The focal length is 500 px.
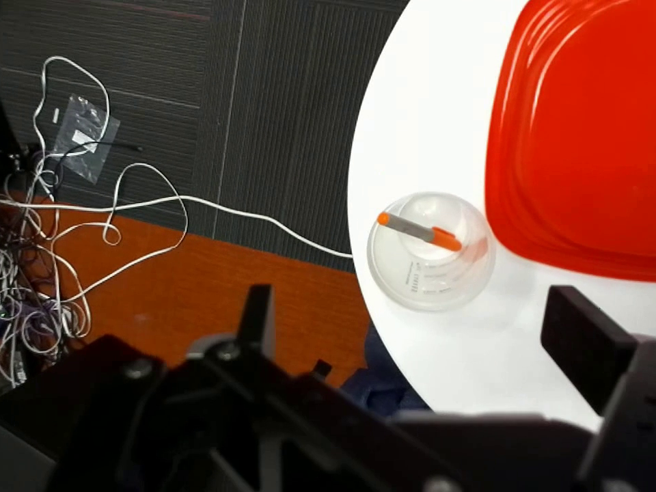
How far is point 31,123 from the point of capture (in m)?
1.40

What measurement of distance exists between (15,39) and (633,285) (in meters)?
1.57

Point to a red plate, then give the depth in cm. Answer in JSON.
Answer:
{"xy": [637, 144], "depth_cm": 40.5}

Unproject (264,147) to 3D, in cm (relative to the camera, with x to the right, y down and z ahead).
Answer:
(-15.8, -24.7, 125.1)

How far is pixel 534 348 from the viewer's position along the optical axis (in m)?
0.48

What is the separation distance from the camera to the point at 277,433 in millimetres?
91

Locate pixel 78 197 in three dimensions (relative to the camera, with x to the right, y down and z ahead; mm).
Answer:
(-712, -140, 1414)

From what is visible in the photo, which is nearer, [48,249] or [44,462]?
[44,462]

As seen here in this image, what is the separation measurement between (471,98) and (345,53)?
2.560ft

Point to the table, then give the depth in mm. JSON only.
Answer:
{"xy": [432, 123], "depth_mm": 460}

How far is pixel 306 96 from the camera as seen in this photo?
47.25 inches

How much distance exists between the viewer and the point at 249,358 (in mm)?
113

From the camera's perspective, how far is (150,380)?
0.336ft

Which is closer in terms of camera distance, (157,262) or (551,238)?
(551,238)

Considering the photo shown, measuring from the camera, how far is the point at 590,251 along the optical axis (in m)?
0.44

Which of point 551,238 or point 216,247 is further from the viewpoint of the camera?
point 216,247

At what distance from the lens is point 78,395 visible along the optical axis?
120.2cm

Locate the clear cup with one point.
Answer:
(428,275)

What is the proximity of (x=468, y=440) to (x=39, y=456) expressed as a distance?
1184 mm

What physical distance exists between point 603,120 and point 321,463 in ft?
1.36
